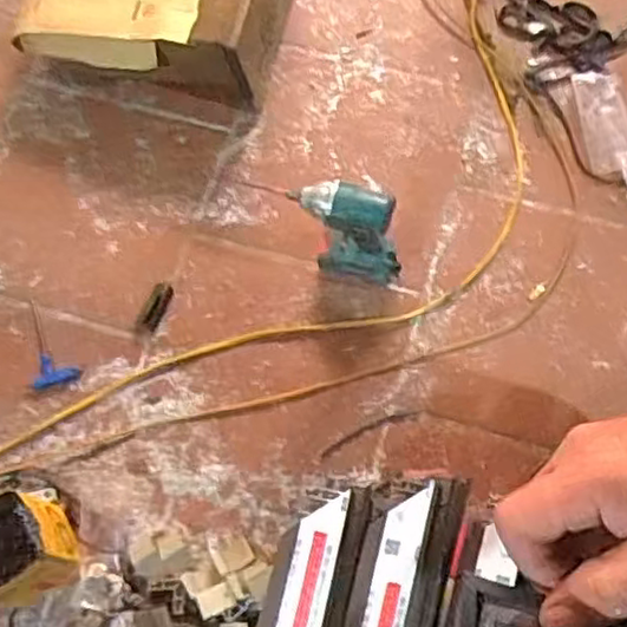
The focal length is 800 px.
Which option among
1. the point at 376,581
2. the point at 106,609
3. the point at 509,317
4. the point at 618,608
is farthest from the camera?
the point at 509,317

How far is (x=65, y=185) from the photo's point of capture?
1.360 meters

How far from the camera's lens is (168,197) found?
1.356m

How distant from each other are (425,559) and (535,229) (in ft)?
2.025

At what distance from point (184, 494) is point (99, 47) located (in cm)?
72.5

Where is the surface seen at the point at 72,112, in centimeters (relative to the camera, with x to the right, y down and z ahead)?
(-41.4, -34.7, 141.5)

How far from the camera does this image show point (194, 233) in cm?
133.4

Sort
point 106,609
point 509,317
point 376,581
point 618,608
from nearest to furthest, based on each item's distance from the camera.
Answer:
point 618,608, point 376,581, point 106,609, point 509,317

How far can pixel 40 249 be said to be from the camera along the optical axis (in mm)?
1340

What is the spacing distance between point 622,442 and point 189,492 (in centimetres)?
94.2

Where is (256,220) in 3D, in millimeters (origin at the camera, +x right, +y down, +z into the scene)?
(-92, -156, 1349)

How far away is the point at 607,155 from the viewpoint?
134.2 centimetres

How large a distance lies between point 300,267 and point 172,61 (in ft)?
1.343

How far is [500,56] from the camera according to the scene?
141.8cm

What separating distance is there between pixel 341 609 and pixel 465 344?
1.619ft

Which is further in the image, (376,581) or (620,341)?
(620,341)

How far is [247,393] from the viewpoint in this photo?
1.238 meters

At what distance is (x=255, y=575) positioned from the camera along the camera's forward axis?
112.0cm

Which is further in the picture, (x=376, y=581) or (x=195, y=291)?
(x=195, y=291)

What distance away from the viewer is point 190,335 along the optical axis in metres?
1.285

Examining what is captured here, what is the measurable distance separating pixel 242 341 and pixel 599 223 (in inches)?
24.35

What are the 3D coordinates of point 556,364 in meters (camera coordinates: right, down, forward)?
(0.384, 0.080, 1.234)

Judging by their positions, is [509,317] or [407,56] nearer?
[509,317]
